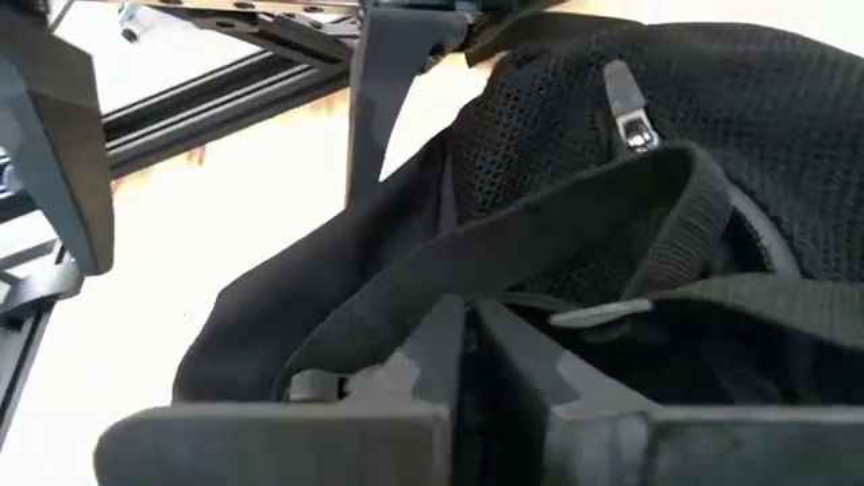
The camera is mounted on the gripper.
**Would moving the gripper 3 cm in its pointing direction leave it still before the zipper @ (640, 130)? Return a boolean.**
True

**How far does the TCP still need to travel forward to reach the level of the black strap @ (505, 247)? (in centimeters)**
1.0 cm

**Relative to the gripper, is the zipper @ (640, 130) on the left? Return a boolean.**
False

